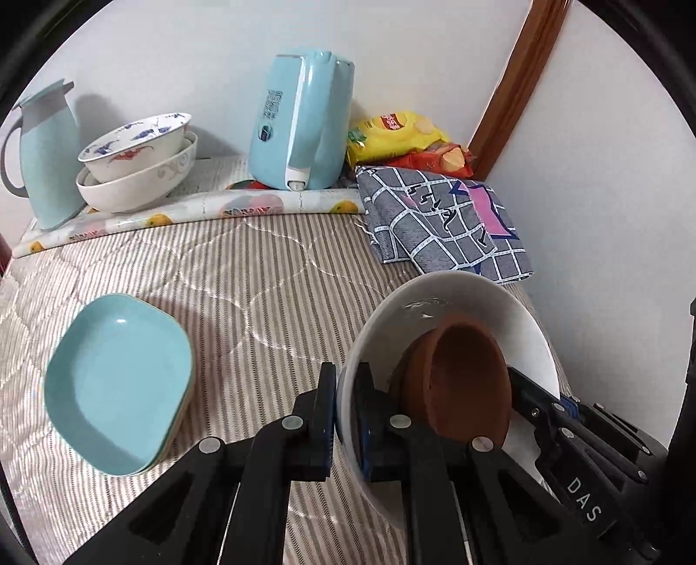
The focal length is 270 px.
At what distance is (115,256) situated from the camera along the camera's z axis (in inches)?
9.12

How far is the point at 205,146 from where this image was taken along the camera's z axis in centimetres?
36.7

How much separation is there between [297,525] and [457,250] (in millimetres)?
347

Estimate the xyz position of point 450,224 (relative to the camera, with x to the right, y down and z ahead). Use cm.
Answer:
(14.7, -10.8, 33.8)

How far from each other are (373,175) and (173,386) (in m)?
0.31

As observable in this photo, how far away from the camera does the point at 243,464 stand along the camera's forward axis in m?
0.06

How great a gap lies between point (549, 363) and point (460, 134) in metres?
0.58

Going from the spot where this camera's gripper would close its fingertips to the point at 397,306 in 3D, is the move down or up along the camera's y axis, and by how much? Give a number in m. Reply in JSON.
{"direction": "up", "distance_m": 0.033}

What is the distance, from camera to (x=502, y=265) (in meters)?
0.35

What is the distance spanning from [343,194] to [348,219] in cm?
3.6

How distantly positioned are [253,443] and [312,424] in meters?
0.02

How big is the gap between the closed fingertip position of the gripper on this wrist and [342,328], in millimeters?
126

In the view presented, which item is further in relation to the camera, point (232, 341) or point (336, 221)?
point (336, 221)

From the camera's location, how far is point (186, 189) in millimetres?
318

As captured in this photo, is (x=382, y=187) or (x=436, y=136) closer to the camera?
(x=382, y=187)

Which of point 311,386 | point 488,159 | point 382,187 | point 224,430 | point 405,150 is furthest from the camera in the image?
point 488,159

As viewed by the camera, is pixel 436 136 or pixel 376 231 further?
pixel 436 136

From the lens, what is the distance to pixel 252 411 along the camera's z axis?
194 millimetres

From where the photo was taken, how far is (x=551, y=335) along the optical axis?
419 mm

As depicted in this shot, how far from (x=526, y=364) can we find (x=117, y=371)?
0.30 meters

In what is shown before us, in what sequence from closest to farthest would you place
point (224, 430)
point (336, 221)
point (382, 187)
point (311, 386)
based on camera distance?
point (224, 430), point (311, 386), point (382, 187), point (336, 221)

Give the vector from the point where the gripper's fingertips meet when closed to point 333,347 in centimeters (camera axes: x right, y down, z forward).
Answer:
(-0.9, 0.6, 11.3)

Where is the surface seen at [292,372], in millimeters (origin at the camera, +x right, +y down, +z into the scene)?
(-44, 60, 221)

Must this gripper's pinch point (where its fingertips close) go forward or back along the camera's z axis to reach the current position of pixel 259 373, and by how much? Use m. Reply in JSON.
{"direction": "forward", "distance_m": 0.083}

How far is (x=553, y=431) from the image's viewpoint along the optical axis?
84 millimetres

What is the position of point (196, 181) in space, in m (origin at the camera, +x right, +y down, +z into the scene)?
(-0.224, -0.184, 0.332)

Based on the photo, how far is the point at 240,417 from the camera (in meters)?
0.19
